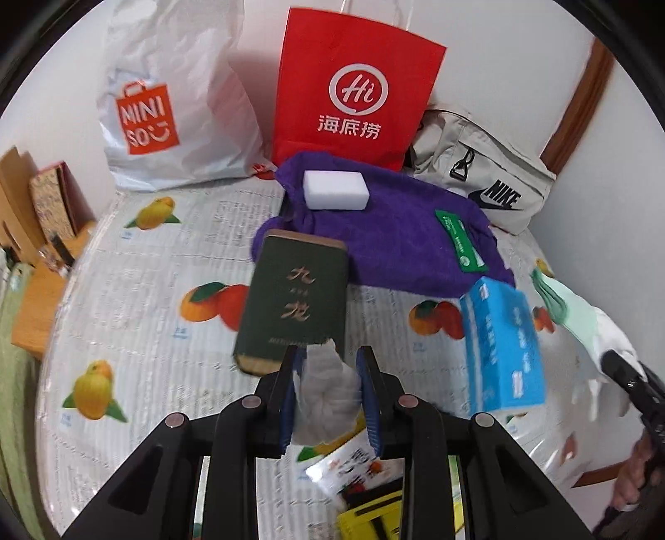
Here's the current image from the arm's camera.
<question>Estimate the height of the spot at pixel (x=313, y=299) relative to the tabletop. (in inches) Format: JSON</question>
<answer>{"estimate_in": 2.5}</answer>
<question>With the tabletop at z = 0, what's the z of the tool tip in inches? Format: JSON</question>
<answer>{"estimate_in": 4.1}</answer>
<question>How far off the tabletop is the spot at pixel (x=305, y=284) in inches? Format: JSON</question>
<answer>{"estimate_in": 2.5}</answer>
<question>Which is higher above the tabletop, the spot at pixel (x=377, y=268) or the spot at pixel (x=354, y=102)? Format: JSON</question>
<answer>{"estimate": "spot at pixel (x=354, y=102)"}</answer>
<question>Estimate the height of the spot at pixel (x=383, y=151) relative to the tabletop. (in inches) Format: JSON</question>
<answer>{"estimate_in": 2.3}</answer>
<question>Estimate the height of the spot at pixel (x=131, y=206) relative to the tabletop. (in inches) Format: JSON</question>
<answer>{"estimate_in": 0.0}</answer>
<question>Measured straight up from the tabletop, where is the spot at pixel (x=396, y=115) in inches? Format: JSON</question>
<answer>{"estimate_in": 5.1}</answer>
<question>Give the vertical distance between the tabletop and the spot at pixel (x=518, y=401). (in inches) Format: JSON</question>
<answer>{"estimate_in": 2.3}</answer>
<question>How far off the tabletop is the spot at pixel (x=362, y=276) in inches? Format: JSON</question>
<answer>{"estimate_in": 0.6}</answer>
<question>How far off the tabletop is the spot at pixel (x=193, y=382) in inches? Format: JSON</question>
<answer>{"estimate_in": 0.0}</answer>
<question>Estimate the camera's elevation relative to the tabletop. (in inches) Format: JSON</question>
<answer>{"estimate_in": 9.0}</answer>
